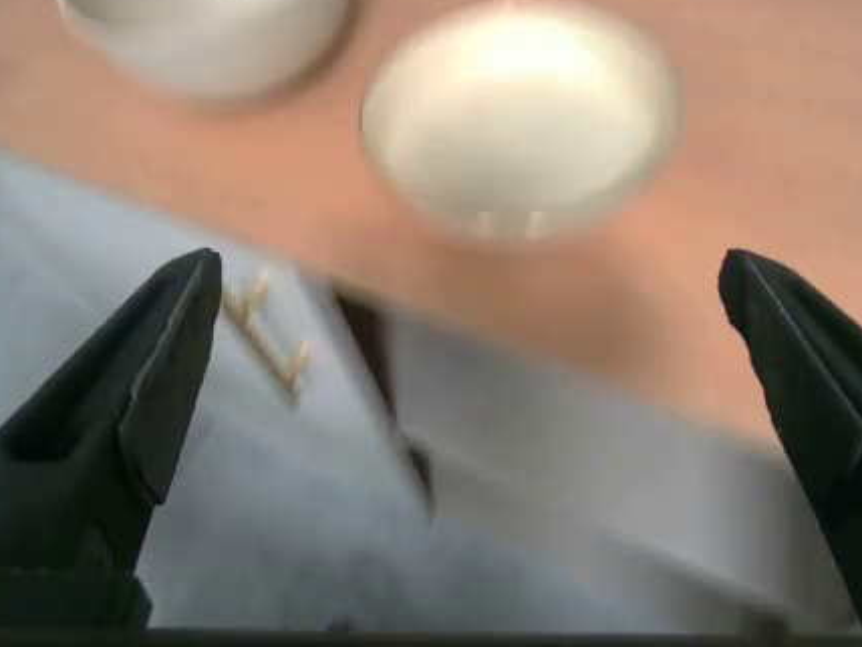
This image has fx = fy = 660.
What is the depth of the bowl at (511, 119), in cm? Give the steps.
True size ≈ 13.5 cm
Opposite edges: (361, 119), (677, 119)
Size in pixels = 677 − 361 = 316 px
Distance from the camera = focal length × true size ÷ size in pixels = 660 × 13.5 ÷ 316 = 28.2 cm
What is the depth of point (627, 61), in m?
0.300
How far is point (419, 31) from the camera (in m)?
0.337
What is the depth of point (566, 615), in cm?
86.5
